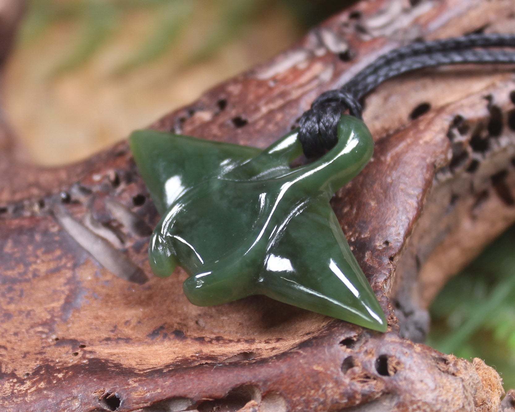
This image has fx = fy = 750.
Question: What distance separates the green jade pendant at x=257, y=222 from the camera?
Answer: about 0.088 m

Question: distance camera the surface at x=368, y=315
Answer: about 0.083 m

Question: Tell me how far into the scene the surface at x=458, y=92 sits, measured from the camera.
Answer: about 0.109 m

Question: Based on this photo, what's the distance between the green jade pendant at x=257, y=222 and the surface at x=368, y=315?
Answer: about 0.017 m

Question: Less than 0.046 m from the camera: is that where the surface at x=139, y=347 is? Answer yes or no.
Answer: no

